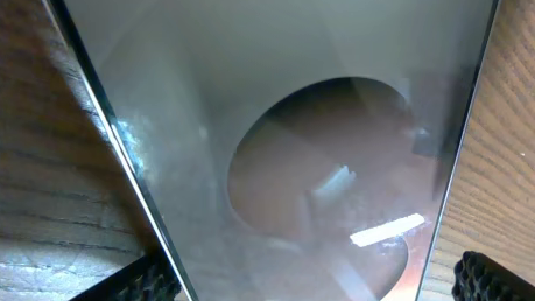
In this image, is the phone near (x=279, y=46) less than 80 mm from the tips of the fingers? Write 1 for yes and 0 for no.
1
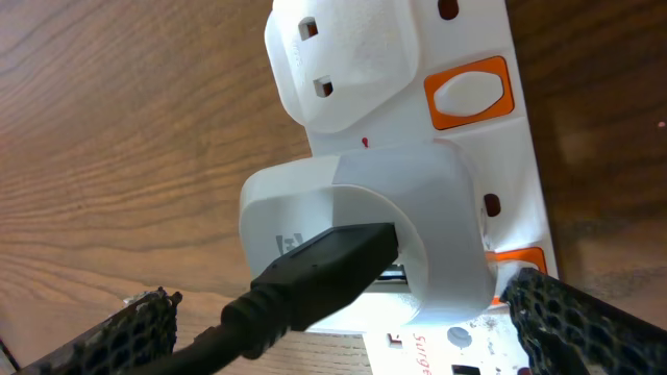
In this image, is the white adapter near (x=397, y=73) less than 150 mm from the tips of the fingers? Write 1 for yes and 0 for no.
1
